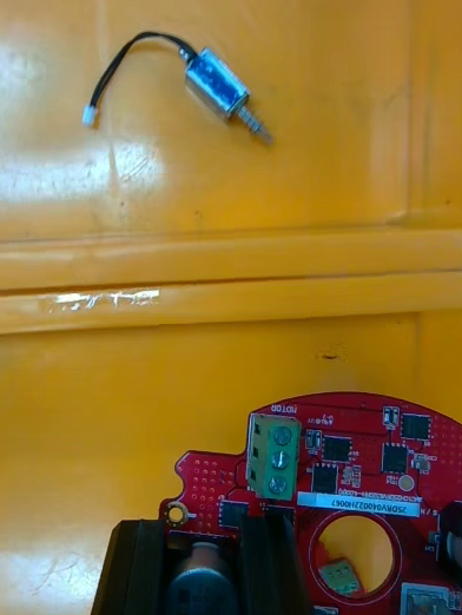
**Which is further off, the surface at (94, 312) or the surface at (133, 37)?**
the surface at (133, 37)

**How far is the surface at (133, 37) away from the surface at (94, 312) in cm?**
14.2 cm

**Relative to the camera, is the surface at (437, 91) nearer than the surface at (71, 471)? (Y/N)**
Y

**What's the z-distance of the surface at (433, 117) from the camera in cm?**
22.0 cm

